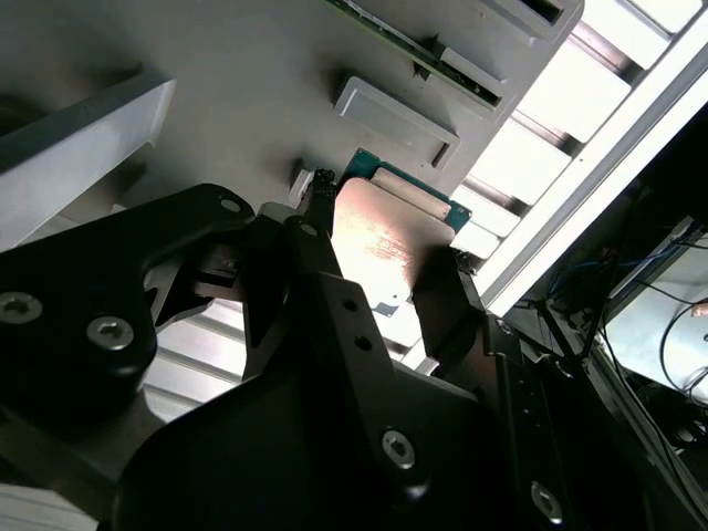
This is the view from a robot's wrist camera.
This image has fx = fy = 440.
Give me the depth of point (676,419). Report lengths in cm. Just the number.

157.5

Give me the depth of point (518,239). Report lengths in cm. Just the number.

25.0

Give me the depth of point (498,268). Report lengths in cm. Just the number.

26.1

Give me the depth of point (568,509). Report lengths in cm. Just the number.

6.7

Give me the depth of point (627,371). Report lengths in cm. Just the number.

136.3

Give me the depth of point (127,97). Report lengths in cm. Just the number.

16.3

